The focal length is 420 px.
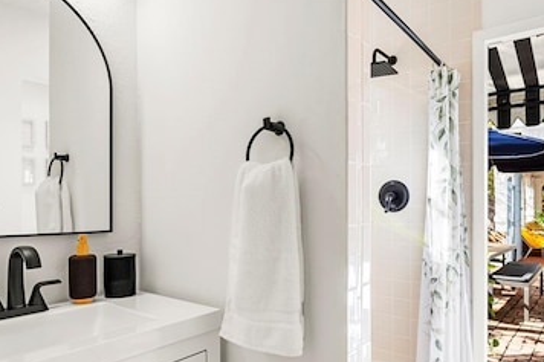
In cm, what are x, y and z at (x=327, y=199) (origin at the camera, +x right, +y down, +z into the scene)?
(16, 6, 119)

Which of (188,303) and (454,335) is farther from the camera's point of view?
(454,335)

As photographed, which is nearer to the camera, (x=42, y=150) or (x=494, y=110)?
(x=42, y=150)

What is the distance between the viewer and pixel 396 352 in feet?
8.43

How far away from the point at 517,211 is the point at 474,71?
7.49 meters

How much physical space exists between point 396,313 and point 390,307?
0.05 metres

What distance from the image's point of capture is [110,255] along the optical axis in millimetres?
1602

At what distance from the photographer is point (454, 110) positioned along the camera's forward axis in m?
2.30

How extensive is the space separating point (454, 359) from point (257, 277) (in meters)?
1.60

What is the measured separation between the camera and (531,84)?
14.5 feet

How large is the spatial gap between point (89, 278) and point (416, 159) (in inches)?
75.6

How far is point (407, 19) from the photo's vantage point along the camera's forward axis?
2.71 meters

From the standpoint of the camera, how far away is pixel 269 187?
120cm

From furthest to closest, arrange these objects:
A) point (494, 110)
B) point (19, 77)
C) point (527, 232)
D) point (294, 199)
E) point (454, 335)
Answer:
point (527, 232), point (494, 110), point (454, 335), point (19, 77), point (294, 199)

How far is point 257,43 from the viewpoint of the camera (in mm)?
1347

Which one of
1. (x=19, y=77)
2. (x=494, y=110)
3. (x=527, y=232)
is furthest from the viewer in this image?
(x=527, y=232)

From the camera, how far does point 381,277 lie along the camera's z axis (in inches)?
106

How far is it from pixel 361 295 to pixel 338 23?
77 centimetres

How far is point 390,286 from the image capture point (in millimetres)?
2642

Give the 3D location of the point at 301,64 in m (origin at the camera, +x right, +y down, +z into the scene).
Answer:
(0.09, -0.33, 1.24)

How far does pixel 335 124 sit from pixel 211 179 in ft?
1.68

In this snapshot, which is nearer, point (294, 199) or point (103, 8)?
point (294, 199)

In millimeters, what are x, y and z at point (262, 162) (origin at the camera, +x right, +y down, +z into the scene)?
(-28, -54, 1342)
